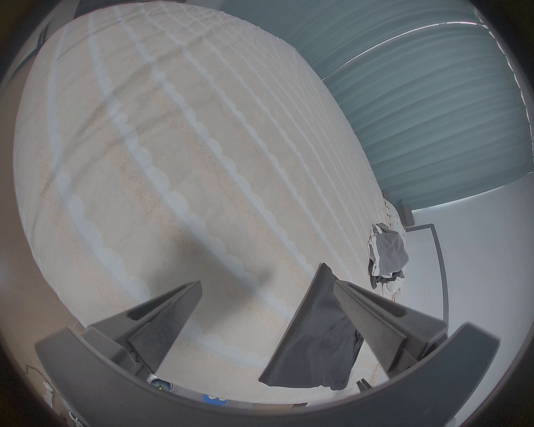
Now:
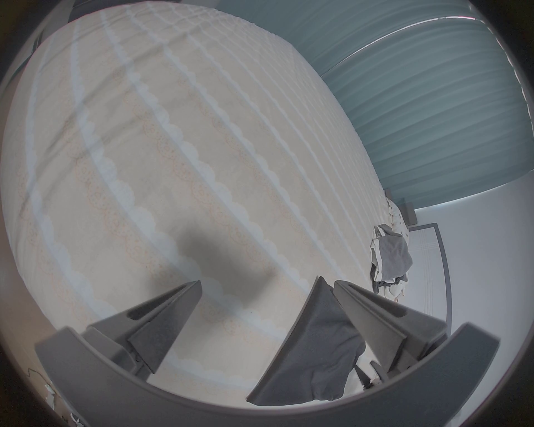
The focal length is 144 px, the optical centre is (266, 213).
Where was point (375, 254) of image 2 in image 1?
[373, 250]
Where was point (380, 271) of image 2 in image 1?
[378, 266]
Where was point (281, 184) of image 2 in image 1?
[290, 180]
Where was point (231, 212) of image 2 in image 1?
[250, 201]
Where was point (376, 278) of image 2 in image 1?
[374, 273]
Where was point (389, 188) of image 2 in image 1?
[386, 190]
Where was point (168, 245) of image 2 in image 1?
[199, 225]
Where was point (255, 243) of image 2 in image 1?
[270, 229]
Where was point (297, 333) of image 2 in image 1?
[305, 313]
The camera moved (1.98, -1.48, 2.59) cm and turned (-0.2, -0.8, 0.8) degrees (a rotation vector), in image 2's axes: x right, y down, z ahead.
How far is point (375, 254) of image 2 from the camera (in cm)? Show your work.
Match in image 1: (373, 250)
Lens distortion: too large to triangulate
Estimated depth ≈ 43.4 cm
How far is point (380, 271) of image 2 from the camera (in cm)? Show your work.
Match in image 1: (378, 266)
Lens distortion: too large to triangulate
Estimated depth ≈ 40.1 cm
